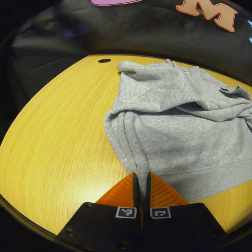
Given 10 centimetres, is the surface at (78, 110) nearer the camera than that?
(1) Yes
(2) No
(2)
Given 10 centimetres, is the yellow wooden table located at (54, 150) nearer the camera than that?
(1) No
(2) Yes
(1)
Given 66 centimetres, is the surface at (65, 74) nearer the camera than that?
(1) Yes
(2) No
(1)
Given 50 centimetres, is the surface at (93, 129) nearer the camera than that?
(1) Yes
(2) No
(1)
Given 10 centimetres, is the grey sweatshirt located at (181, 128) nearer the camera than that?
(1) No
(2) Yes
(1)
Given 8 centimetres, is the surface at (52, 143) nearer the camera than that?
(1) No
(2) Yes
(1)
